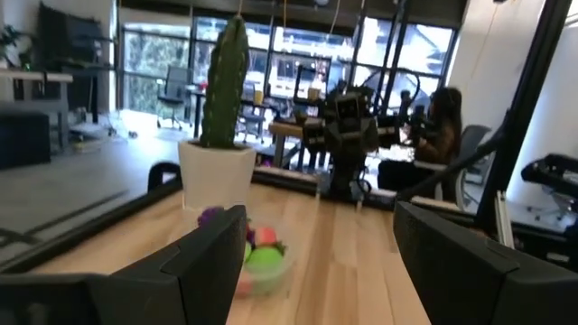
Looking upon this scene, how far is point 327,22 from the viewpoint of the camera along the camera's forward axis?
453.5cm

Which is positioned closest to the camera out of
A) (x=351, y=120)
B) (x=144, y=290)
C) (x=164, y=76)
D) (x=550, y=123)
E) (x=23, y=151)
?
(x=144, y=290)

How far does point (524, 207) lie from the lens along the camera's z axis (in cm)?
387.7

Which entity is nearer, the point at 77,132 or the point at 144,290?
the point at 144,290

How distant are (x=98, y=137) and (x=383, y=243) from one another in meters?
4.575

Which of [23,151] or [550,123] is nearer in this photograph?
[23,151]

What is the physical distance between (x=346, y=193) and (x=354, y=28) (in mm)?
4382

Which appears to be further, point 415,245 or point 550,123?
point 550,123

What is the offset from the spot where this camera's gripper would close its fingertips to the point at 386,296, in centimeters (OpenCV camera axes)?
(12.5, 16.9, 30.8)

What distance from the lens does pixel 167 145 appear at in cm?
448.5

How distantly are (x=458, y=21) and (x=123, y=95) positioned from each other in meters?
5.516

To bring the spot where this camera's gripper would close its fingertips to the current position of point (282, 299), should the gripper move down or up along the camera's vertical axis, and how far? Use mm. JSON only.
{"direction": "down", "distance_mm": 155}

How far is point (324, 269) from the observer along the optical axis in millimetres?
461

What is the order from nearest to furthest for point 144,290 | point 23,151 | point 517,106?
point 144,290
point 517,106
point 23,151

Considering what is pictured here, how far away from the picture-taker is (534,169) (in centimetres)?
74.6

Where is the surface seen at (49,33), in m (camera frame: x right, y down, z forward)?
(-3.232, -1.760, 3.856)

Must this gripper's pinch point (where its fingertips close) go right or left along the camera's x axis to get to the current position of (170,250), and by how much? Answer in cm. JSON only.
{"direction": "left", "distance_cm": 3.9}

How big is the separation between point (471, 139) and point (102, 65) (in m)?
5.101

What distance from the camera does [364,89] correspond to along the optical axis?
62.9 centimetres

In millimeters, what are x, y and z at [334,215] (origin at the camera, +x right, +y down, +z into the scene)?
(99, 114, 674)

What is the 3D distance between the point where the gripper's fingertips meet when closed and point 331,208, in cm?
61.3

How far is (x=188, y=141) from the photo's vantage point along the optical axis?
1.819 ft

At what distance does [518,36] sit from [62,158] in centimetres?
571.5

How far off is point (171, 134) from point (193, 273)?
5.331 metres

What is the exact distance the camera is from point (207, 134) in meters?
0.532

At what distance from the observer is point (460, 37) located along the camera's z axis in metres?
4.205

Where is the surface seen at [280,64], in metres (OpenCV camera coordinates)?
(-0.174, -1.561, 4.500)
